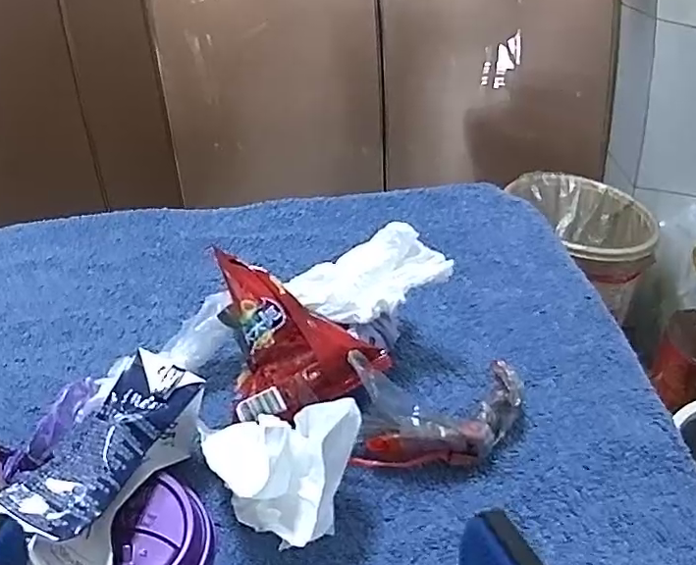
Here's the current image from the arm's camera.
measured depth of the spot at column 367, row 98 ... 44.9 inches
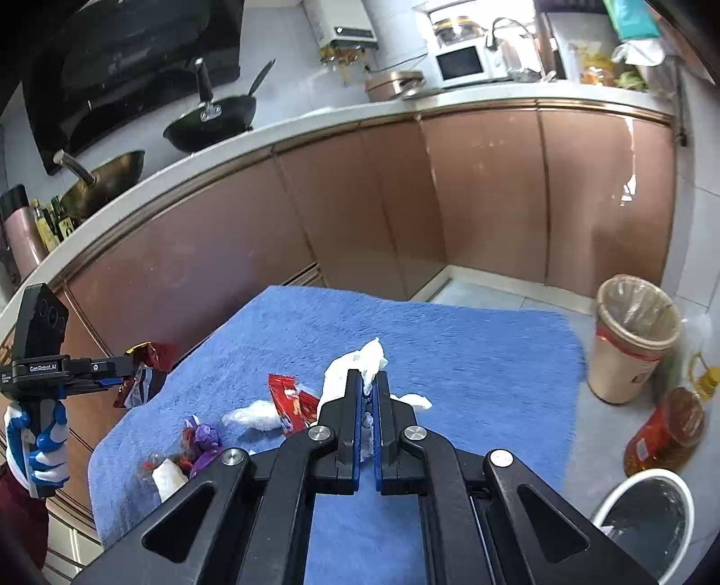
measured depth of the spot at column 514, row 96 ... 22.2 inches
